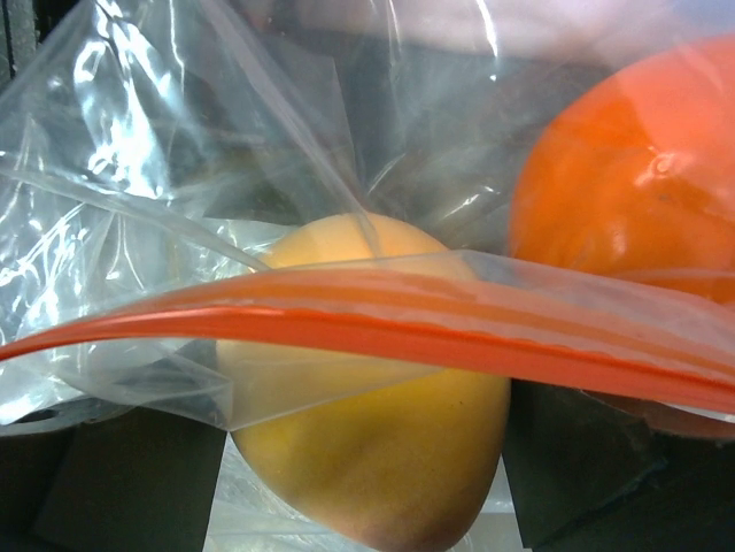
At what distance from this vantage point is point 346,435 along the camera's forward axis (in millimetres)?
100

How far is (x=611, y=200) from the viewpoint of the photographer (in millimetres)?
134

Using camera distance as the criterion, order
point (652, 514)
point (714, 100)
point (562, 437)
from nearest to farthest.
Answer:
1. point (652, 514)
2. point (562, 437)
3. point (714, 100)

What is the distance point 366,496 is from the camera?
10.0 cm

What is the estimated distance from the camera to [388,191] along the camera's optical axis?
16.2cm

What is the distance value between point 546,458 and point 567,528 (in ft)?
0.047

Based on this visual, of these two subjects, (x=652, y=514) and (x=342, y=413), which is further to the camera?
(x=342, y=413)

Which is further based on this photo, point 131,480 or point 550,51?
point 550,51

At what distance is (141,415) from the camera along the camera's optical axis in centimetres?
8.3

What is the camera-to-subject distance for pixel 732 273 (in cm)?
12.9

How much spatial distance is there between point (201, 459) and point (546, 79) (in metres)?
0.147

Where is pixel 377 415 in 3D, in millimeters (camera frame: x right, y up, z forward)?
(2, -31, 99)

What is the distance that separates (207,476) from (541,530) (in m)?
0.083

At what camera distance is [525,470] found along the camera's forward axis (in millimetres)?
111

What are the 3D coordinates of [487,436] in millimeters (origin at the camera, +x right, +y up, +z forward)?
(27, -36, 102)

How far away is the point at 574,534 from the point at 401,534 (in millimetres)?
36

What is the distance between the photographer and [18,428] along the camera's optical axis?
6.4cm

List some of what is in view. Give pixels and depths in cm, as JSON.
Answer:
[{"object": "yellow fruit", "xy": [368, 424], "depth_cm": 9.9}, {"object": "orange fruit", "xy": [632, 174], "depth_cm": 13.2}]
